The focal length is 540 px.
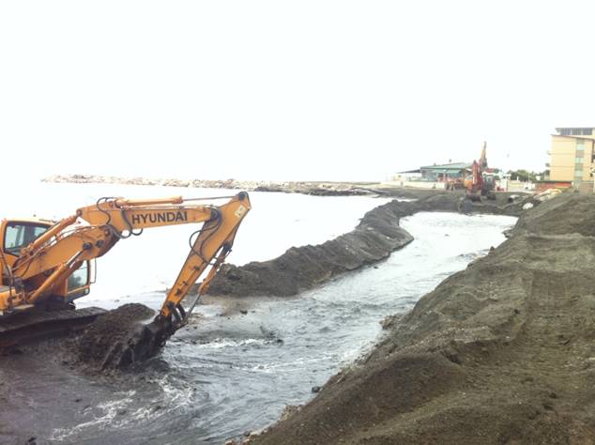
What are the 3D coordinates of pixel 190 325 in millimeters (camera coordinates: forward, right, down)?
(13305, -2648, 2532)

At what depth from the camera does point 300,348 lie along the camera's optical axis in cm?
1209

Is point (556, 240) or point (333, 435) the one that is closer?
point (333, 435)

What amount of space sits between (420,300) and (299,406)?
662 centimetres

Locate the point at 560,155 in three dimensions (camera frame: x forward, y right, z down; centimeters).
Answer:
(7488, 3650, -930)

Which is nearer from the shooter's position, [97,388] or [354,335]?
[97,388]

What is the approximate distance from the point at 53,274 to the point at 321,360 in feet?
18.3

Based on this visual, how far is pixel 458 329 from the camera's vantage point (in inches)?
332

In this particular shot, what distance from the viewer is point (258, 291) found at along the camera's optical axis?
17.1 metres

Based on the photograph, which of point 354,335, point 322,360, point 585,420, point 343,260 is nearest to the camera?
point 585,420

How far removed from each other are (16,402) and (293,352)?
5.42 meters

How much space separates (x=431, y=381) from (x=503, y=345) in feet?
6.64

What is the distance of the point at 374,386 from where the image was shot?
6375 millimetres

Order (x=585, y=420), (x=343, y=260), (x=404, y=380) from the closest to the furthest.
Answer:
(x=585, y=420) < (x=404, y=380) < (x=343, y=260)

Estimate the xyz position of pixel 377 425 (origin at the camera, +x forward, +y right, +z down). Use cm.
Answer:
(571, 85, 215)

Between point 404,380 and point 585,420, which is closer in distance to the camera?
point 585,420

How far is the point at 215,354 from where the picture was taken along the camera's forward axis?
11406 millimetres

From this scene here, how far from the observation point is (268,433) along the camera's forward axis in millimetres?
6672

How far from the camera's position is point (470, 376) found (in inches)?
250

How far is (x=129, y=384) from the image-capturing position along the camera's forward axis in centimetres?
949

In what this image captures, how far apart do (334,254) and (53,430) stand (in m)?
16.0

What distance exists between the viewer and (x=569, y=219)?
25484mm

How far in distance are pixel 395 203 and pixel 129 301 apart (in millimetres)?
39575
